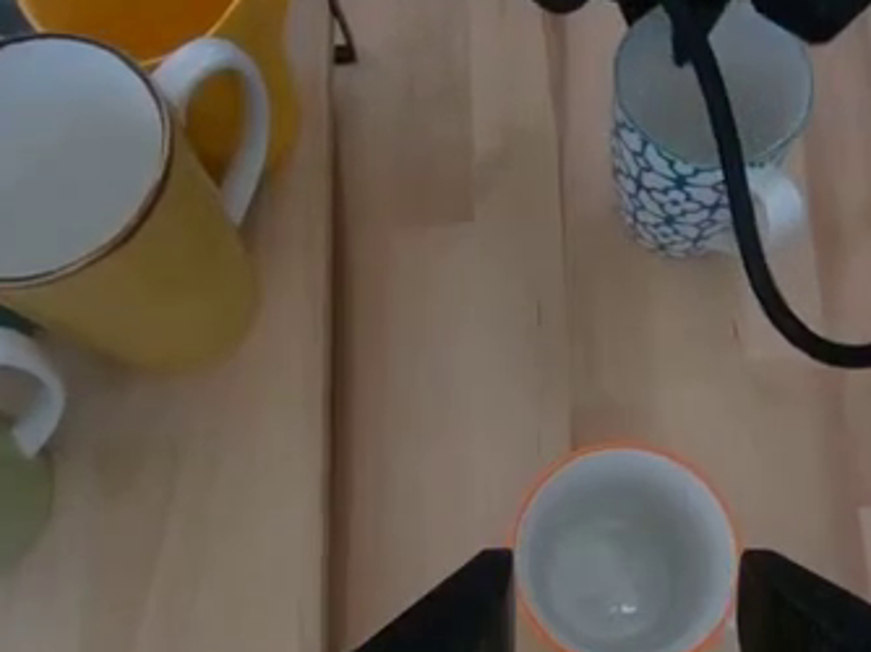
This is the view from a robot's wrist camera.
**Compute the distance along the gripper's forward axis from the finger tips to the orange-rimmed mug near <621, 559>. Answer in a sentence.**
Moving straight along its axis, the tool tip reaches the level of the orange-rimmed mug near <621, 559> after 22.3 centimetres.

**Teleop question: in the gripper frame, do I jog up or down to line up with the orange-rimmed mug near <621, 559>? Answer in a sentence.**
To aim directly at the orange-rimmed mug near <621, 559>, the end effector must shift, in its own frame, down.

